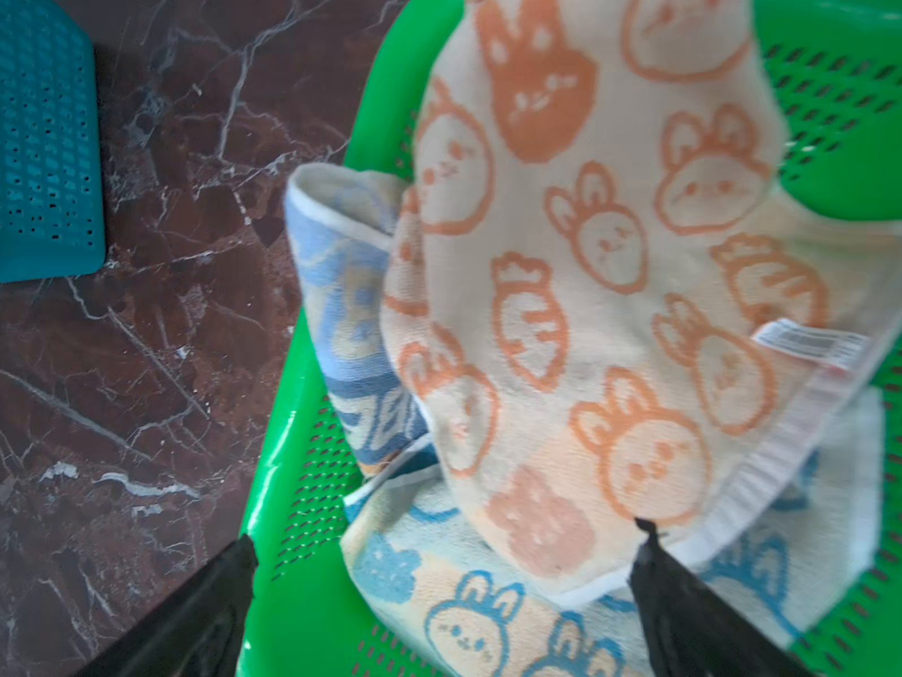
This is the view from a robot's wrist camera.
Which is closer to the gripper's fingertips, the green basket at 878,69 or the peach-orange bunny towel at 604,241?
The peach-orange bunny towel
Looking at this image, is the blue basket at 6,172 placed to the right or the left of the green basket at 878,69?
Left
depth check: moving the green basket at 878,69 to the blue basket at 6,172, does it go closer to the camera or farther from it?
Farther
